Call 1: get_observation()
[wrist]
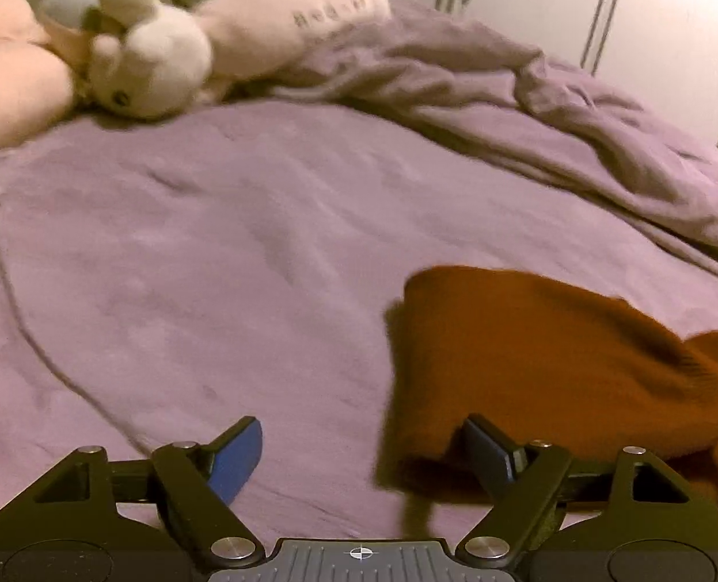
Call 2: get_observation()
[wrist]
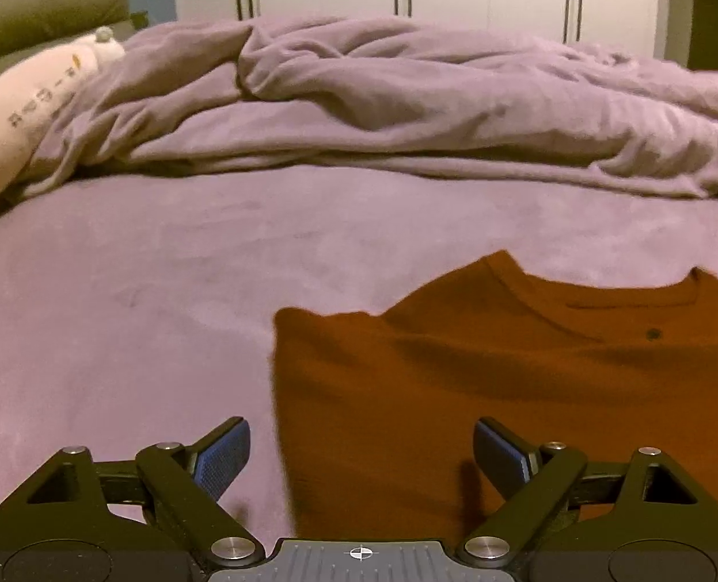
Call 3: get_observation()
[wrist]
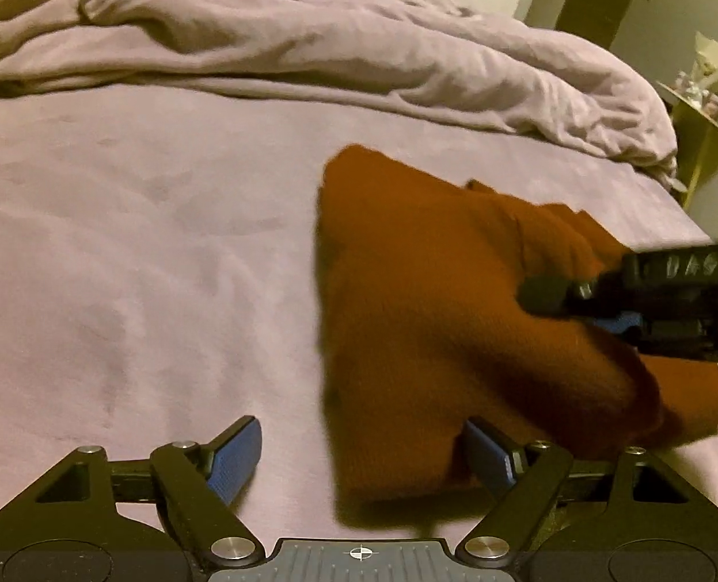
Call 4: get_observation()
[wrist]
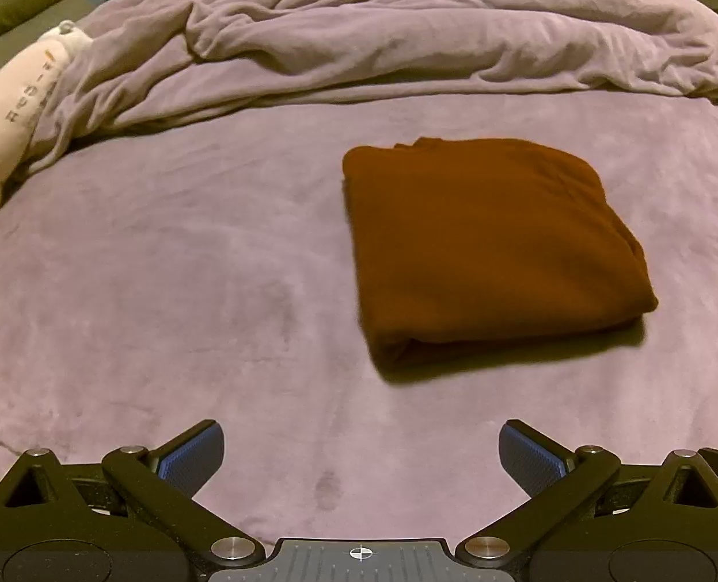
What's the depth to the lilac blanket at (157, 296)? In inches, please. ~15 inches
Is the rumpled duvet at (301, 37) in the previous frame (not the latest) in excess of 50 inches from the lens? Nope
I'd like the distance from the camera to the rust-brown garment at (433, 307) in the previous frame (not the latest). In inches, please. ~7 inches
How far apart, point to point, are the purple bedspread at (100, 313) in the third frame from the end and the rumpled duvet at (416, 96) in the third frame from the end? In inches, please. ~16 inches
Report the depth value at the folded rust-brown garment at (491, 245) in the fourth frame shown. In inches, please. ~12 inches
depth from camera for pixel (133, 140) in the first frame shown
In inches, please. ~16 inches
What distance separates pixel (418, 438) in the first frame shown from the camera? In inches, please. ~6 inches
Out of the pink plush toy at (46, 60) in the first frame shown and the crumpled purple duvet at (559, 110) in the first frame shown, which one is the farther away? The crumpled purple duvet
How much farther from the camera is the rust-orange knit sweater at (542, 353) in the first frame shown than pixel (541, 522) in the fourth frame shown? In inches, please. 4 inches
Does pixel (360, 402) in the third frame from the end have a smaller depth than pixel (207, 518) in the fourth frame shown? Nope
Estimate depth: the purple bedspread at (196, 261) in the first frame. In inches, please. ~10 inches
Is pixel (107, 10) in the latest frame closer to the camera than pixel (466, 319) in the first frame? Nope
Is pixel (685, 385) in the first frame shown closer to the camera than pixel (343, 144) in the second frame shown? Yep
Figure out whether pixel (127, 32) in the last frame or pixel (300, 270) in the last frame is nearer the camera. Pixel (300, 270) in the last frame
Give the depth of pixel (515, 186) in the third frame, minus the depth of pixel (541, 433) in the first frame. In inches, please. 11 inches
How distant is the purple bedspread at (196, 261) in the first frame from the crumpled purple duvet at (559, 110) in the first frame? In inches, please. ~23 inches
